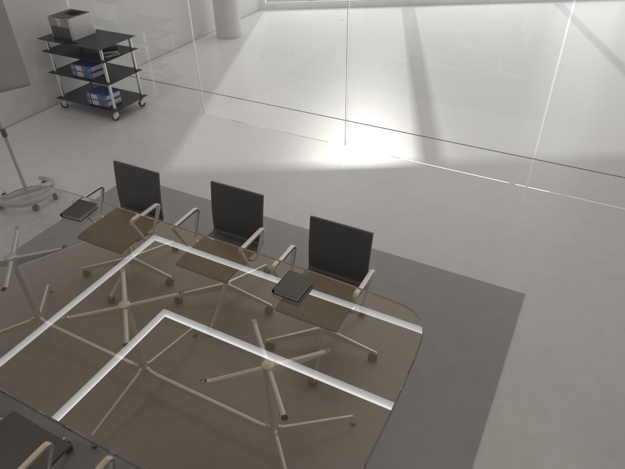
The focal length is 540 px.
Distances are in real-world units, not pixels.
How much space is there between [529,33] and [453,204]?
153 cm

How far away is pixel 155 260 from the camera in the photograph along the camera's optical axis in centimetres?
319

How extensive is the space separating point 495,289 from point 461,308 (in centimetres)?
34

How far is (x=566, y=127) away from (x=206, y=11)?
3.76 meters

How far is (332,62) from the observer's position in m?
5.35

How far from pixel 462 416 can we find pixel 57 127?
5484 millimetres

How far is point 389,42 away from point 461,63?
2.26 feet

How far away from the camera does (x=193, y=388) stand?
8.04 ft

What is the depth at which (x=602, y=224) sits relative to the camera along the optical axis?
4614 mm

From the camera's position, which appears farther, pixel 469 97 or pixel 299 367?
pixel 469 97

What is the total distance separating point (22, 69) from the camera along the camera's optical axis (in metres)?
4.49

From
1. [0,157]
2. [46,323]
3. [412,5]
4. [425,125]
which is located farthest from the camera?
[0,157]

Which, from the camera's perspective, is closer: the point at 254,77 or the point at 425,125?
the point at 425,125

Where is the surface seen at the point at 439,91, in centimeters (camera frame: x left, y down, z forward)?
(-118, -132, 500)

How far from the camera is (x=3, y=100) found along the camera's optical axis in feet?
20.4

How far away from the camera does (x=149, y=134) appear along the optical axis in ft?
20.1

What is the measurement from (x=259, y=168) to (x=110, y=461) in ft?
11.8

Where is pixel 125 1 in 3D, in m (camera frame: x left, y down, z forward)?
(2.13, -2.65, 6.16)

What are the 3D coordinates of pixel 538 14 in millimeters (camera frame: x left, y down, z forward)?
(-1783, -1734, 4279)

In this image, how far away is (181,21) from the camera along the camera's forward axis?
19.5 ft

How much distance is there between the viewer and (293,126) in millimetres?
6004

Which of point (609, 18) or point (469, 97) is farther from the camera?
point (469, 97)

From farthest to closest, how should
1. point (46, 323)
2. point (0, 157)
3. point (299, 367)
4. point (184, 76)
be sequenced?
1. point (184, 76)
2. point (0, 157)
3. point (46, 323)
4. point (299, 367)
